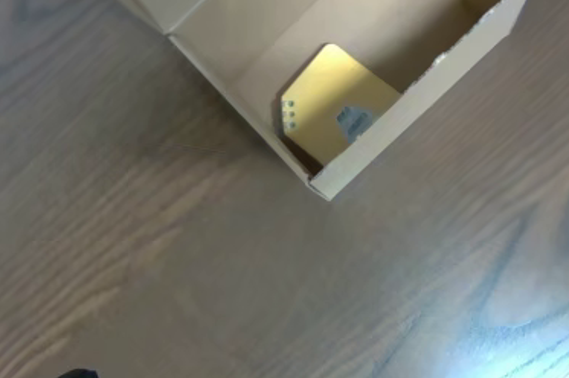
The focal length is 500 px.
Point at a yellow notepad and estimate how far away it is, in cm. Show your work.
Pixel: (339, 98)
Edges: (298, 144), (365, 67)
Apparent size = sqrt((365 - 298)**2 + (144 - 67)**2) = 102 px
Real size ~ 7.9 cm
Depth = focal length * real size / apparent size = 500 * 7.9 / 102 = 38.7 cm
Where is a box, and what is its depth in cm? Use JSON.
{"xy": [417, 8], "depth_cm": 39.4}
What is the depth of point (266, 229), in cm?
40.0
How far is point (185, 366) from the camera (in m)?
0.40
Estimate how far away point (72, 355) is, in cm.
41.7
